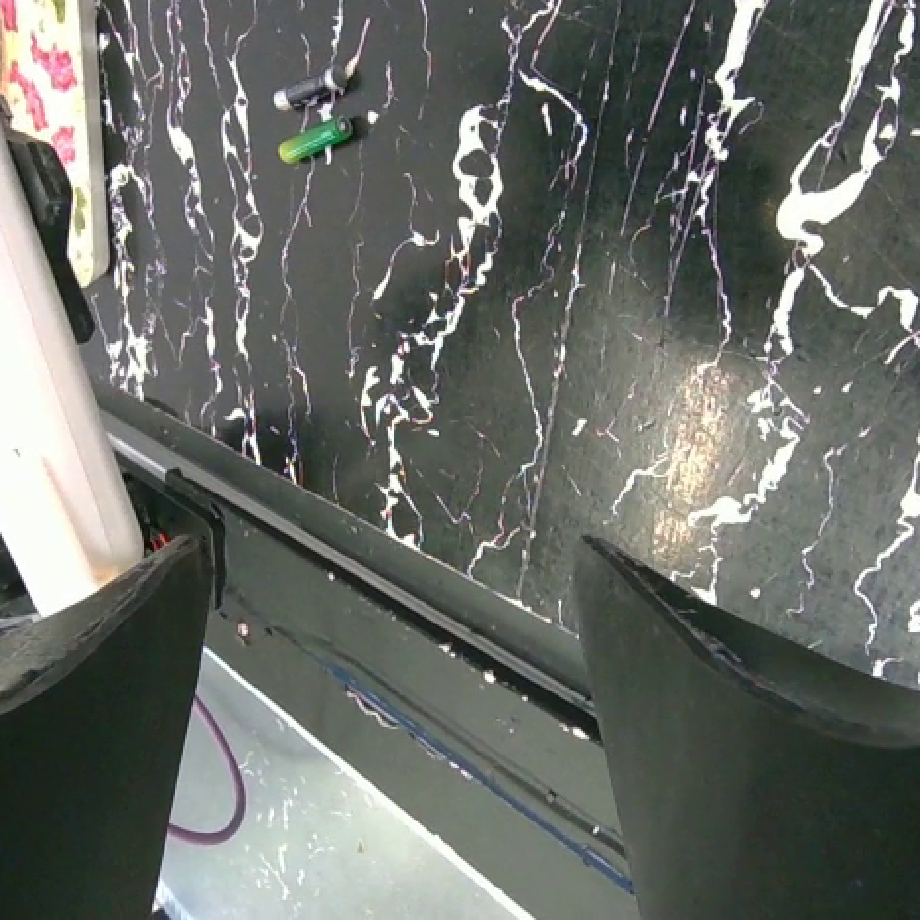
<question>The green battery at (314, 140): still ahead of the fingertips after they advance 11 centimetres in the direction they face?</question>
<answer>yes</answer>
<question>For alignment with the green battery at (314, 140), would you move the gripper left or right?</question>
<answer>left</answer>
